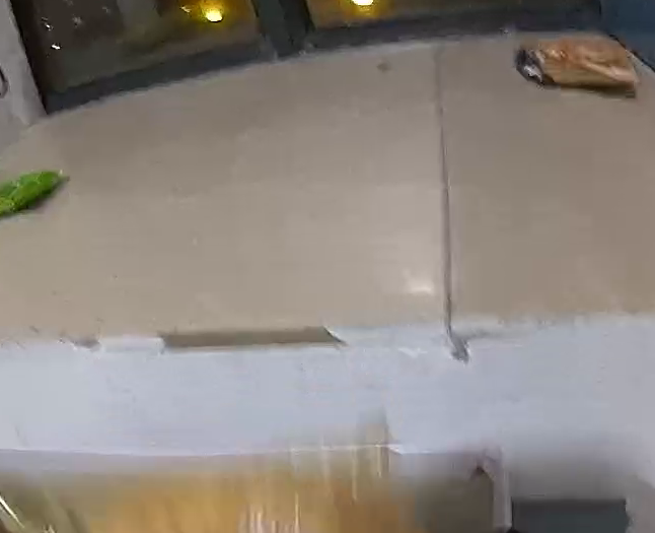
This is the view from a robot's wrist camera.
Prompt: What's the 3D distance the spot at pixel (357, 427) to the spot at pixel (298, 356)?
Response: 2.0 inches

Prompt: Compute the depth of the spot at pixel (23, 323) in camera coordinates.
Response: 13.3 inches

Prompt: Give the depth of the spot at pixel (249, 113) relative to the camera.
Response: 22.7 inches

Prompt: What's the distance from my viewpoint to the spot at pixel (129, 214)?
Response: 17.1 inches

Prompt: The spot at pixel (241, 428) — depth?
Response: 12.4 inches

